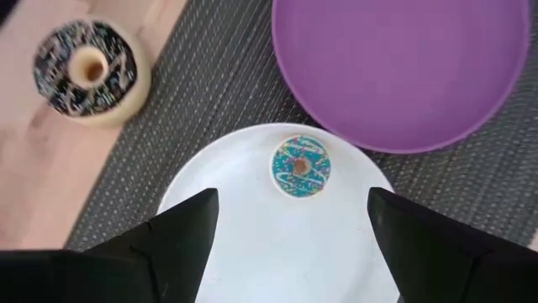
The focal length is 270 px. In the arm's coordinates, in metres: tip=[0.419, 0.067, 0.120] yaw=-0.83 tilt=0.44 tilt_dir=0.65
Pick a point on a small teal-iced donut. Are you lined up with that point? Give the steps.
Small teal-iced donut: pixel (300, 165)
Going straight down, the gripper lands at: (279, 190)
Gap right in the image ≈ 0.015 m
Gap up in the image ≈ 0.020 m
Image right, in the arm's axes = (cos(yaw), sin(yaw)) = (cos(-0.83), sin(-0.83)) = (0.675, -0.738)
Image up, in the arm's axes = (-sin(yaw), cos(yaw)) = (0.738, 0.675)
Move = gap right × image right + gap up × image up = 0.015 × (0.675, -0.738) + 0.020 × (0.738, 0.675) = (0.025, 0.002) m
Target = tip + move = (0.419, 0.067) + (0.025, 0.002) = (0.444, 0.069) m
Length of the move = √(0.025² + 0.002²) = 0.025 m
Lined up (within 0.02 m)? 0.025 ≥ 0.02, so no
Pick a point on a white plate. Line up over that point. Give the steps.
White plate: pixel (251, 252)
Going straight down, the gripper lands at: (279, 190)
Gap right in the image ≈ -0.022 m
Gap up in the image ≈ -0.051 m
Image right, in the arm's axes = (cos(yaw), sin(yaw)) = (cos(-0.83), sin(-0.83)) = (0.675, -0.738)
Image up, in the arm's axes = (-sin(yaw), cos(yaw)) = (0.738, 0.675)
Move = gap right × image right + gap up × image up = -0.022 × (0.675, -0.738) + (-0.051) × (0.738, 0.675) = (-0.052, -0.018) m
Target = tip + move = (0.419, 0.067) + (-0.052, -0.018) = (0.367, 0.049) m
Length of the move = √((-0.052)² + (-0.018)²) = 0.055 m
Lined up before moving (within 0.02 m)? 0.055 ≥ 0.02, so no
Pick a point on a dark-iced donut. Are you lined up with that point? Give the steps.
Dark-iced donut: pixel (84, 69)
Going straight down, the gripper lands at: (279, 190)
Gap right in the image ≈ -0.147 m
Gap up in the image ≈ 0.091 m
Image right, in the arm's axes = (cos(yaw), sin(yaw)) = (cos(-0.83), sin(-0.83)) = (0.675, -0.738)
Image up, in the arm's axes = (-sin(yaw), cos(yaw)) = (0.738, 0.675)
Move = gap right × image right + gap up × image up = -0.147 × (0.675, -0.738) + 0.091 × (0.738, 0.675) = (-0.032, 0.170) m
Target = tip + move = (0.419, 0.067) + (-0.032, 0.170) = (0.387, 0.237) m
Length of the move = √((-0.032)² + 0.170²) = 0.173 m
Lined up (within 0.02 m)? 0.173 ≥ 0.02, so no
